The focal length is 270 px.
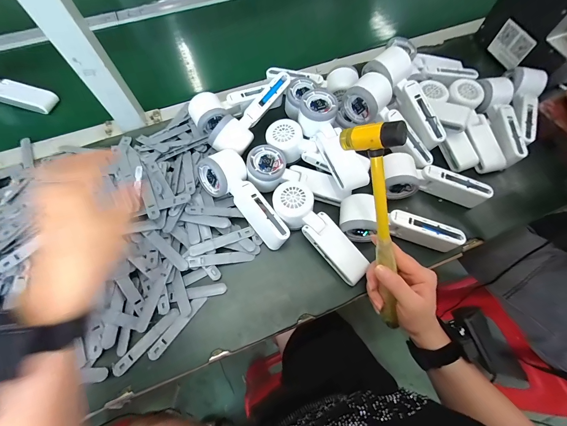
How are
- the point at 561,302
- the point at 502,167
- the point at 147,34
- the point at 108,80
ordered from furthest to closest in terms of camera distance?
the point at 147,34, the point at 561,302, the point at 502,167, the point at 108,80

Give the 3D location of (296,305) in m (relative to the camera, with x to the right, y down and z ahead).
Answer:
(0.017, 0.126, 0.365)

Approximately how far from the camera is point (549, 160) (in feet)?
1.475

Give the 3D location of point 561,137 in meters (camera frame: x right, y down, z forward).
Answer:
(0.467, -0.127, 0.451)

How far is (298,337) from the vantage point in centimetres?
49.1

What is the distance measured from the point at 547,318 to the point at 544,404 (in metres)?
0.268

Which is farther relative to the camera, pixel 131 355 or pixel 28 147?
pixel 28 147

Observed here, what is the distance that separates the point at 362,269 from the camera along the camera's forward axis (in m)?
0.362

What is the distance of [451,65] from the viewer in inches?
20.16

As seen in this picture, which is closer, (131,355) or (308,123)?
(131,355)

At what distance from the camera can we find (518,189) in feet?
1.477

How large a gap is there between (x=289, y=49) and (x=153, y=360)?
0.667 meters

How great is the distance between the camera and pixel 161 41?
672mm

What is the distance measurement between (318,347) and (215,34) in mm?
752

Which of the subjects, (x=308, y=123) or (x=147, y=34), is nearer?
(x=308, y=123)

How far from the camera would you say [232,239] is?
15.23 inches

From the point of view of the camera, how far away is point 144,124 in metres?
0.488

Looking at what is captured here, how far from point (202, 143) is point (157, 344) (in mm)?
304

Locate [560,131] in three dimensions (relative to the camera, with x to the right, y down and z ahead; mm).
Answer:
(464, -137, 449)

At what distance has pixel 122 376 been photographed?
0.323m

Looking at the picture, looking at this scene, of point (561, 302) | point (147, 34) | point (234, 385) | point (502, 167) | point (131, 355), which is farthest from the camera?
point (234, 385)

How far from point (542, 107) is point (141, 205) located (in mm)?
679

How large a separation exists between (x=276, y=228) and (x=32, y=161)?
1.469ft
